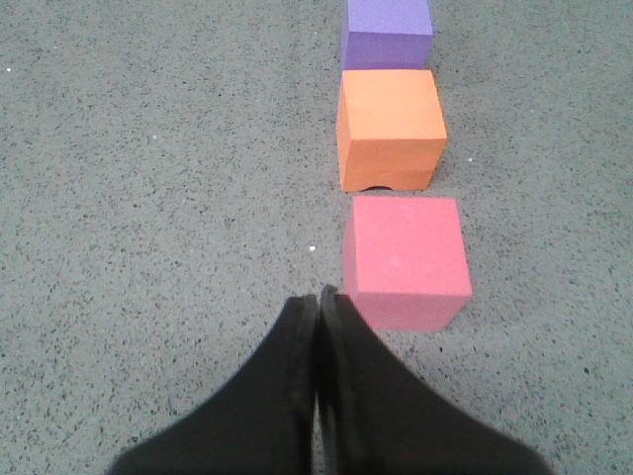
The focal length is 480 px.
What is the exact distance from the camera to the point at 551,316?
1.020 feet

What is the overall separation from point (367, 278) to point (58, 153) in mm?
251

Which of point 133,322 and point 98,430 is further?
point 133,322

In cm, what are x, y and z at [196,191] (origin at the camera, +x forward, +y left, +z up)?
(34.6, 8.6, 1.7)

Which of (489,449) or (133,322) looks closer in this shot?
(489,449)

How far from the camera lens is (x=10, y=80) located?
391mm

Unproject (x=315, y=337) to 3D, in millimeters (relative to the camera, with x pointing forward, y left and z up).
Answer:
(103, 1, -26)

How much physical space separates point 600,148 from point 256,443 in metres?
0.406

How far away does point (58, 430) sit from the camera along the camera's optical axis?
0.262m

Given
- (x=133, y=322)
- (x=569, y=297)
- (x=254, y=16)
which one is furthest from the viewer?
(x=254, y=16)

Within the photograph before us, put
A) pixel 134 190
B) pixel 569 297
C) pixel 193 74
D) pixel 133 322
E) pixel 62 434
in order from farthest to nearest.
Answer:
pixel 193 74 → pixel 134 190 → pixel 569 297 → pixel 133 322 → pixel 62 434

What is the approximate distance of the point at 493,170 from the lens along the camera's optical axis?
369mm

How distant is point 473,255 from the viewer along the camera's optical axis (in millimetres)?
330

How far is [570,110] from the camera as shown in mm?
406

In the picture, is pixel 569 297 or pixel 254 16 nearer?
pixel 569 297

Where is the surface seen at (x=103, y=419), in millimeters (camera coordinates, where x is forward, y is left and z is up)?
(266, 117, -111)

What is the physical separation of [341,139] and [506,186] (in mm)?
129

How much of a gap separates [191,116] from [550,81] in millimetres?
305

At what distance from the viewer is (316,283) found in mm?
314

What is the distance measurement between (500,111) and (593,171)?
84 millimetres

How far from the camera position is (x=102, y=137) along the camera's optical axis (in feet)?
1.203

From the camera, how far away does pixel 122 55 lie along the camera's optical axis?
0.412 m

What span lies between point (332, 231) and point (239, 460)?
0.279 m
